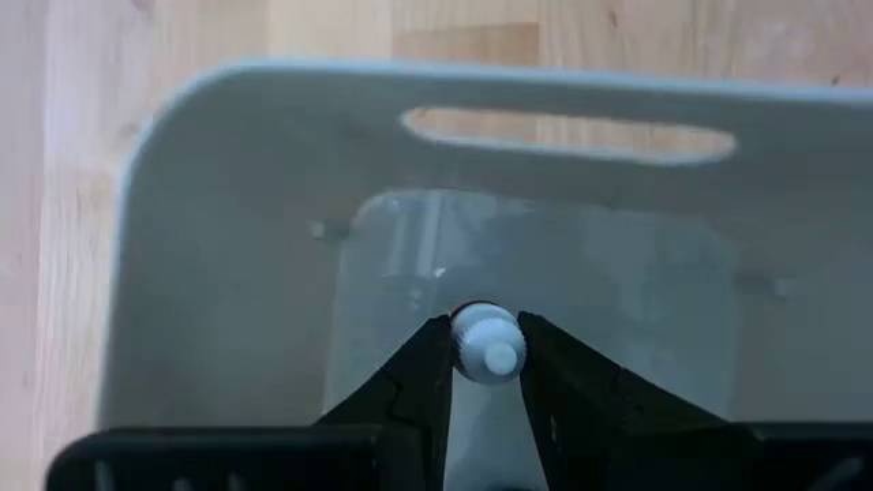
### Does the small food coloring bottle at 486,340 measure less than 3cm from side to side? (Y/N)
Y.

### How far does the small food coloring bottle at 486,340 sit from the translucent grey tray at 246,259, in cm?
5.8cm

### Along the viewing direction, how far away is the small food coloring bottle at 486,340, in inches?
About 3.6in from the camera.

